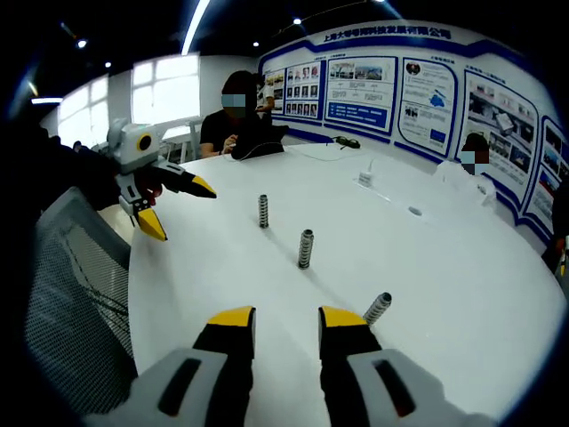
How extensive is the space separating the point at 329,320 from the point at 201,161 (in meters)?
0.75

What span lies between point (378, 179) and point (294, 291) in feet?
1.68

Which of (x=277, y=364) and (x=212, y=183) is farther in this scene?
(x=212, y=183)

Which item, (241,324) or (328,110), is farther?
(328,110)

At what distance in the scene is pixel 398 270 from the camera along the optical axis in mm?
241

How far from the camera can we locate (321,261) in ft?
0.85

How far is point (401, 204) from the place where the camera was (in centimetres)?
42.8

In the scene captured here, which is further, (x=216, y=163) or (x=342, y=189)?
(x=216, y=163)

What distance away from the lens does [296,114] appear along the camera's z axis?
3143mm

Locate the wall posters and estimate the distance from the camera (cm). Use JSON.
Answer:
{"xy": [427, 99], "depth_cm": 125.2}

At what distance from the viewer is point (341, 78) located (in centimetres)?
204.6

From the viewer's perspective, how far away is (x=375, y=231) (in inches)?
12.72

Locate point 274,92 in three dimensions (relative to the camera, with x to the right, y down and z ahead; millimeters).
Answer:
(-291, -2824, 3438)

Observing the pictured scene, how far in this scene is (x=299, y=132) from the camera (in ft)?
10.71

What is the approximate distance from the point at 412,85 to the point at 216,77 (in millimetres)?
4094

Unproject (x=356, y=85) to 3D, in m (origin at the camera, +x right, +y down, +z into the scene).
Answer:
(0.921, -1.805, 1.925)

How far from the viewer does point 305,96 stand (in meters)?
2.78

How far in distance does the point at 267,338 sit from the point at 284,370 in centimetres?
4.0
